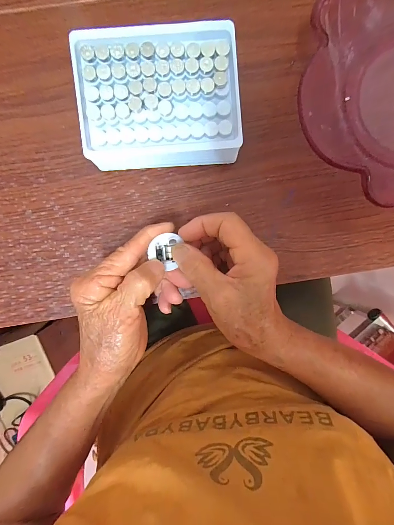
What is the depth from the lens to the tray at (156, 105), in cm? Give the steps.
Edges: (75, 95), (239, 95)
Real size parallel to the image plane ~ 14.5 cm
Size in pixels = 239 - 75 = 164 px
Focal length ~ 270 px
Distance from the camera = focal length * real size / size in pixels = 270 * 14.5 / 164 = 23.9 cm
